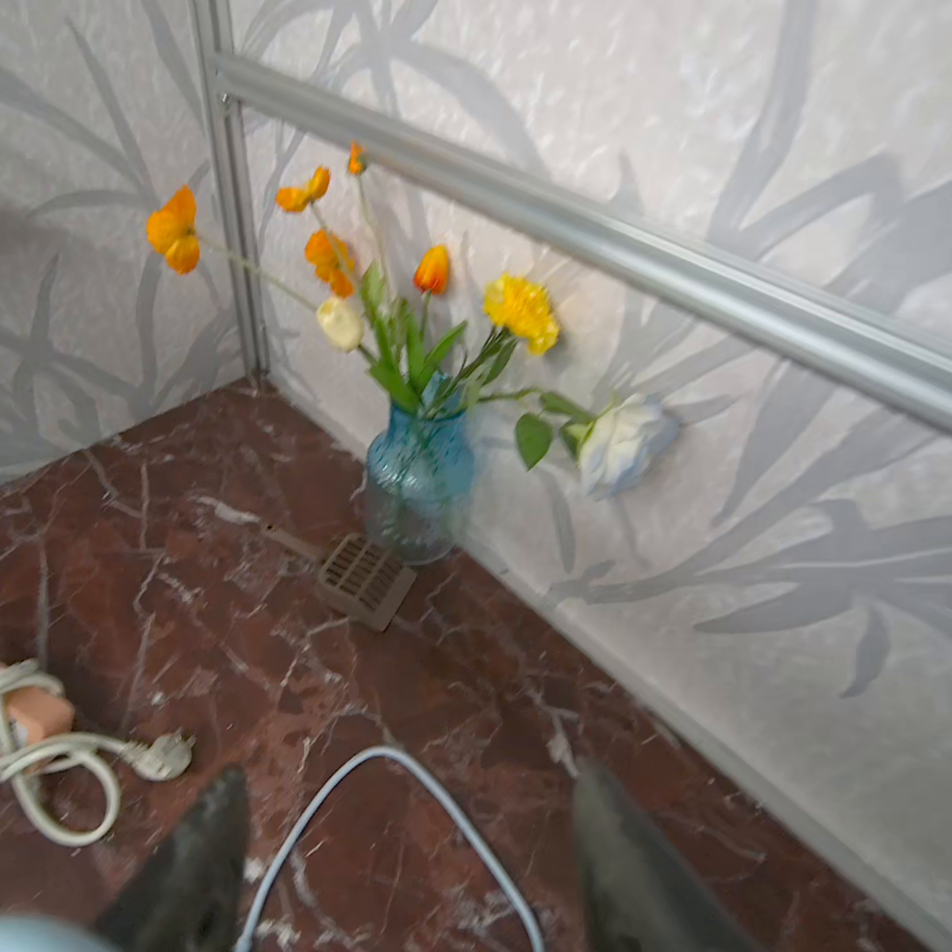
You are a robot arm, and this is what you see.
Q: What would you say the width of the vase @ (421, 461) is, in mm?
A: 120 mm or so.
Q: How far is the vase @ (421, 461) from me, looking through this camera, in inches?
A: 23.0 in or so.
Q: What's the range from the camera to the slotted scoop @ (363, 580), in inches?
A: About 23.8 in.
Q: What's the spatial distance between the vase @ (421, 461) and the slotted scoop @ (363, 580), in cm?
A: Just about 14.2 cm.
